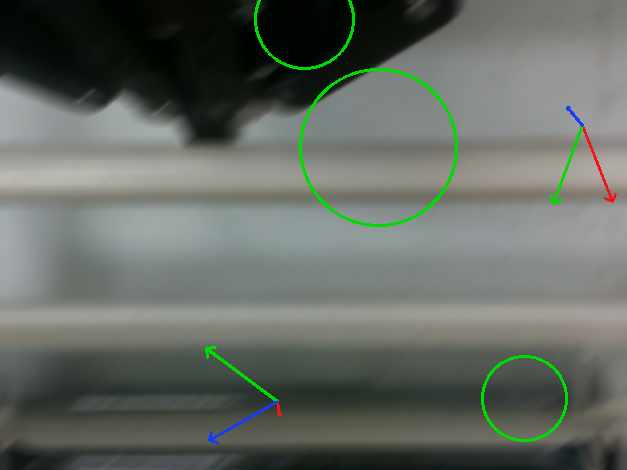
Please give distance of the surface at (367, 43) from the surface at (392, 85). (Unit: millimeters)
195

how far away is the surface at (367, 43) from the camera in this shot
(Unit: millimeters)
109

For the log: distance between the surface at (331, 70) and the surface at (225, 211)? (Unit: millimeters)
214

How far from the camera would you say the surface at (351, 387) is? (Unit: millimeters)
365

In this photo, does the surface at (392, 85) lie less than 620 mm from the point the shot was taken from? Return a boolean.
True

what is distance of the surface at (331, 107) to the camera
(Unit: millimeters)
303

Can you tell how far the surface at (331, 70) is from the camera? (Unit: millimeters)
119

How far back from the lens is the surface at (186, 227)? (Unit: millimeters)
328

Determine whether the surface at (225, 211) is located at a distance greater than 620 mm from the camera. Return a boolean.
False

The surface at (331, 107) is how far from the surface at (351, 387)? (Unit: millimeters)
172

